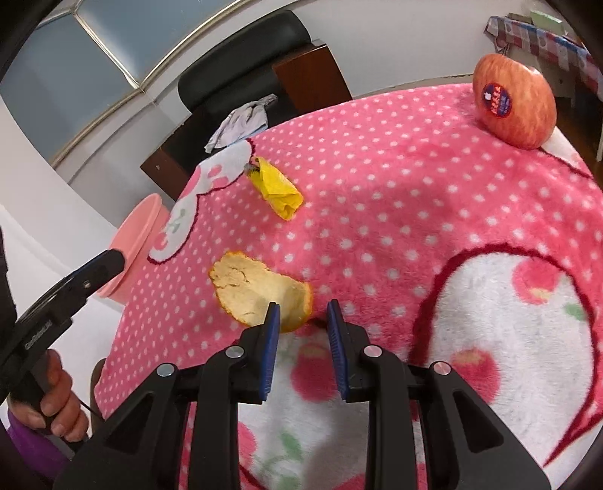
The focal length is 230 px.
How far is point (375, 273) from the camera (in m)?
0.127
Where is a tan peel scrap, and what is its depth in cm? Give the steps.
Location: (245, 285)
Edges: (245, 324), (270, 270)
Apparent size = sqrt((270 - 245)^2 + (324 - 270)^2) = 60 px
True size: about 3.9 cm
Depth = focal length * true size / apparent size = 230 * 3.9 / 60 = 14.9 cm
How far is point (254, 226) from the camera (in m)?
0.203
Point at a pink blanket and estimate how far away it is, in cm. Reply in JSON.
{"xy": [459, 244], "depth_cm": 10.9}
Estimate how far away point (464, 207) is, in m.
0.118
